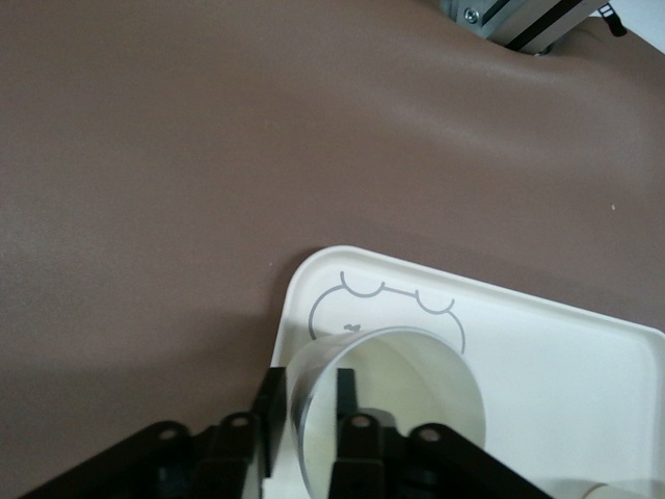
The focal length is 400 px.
Question: Which is further off, the spot at column 631, row 376 or the spot at column 85, row 463?
Answer: the spot at column 631, row 376

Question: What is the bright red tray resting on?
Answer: The tray is white, not red, and it rests on a brown surface.

Question: Say how far the point near column 416, row 378 is from the spot at column 224, row 23.
Answer: 21.8 cm

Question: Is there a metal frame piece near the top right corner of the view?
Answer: Yes, part of a silver metal frame with a visible screw is there.

Question: The point near column 416, row 378 or the spot at column 224, row 23, which one's closer?
Answer: the point near column 416, row 378

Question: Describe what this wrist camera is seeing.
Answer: A black gripper reaches in from the bottom edge, with one jaw inside a white cup and the other outside it. The cup is on a white tray with a grey line drawing, set on a smooth brown surface. Part of a metal frame shows at the top right.

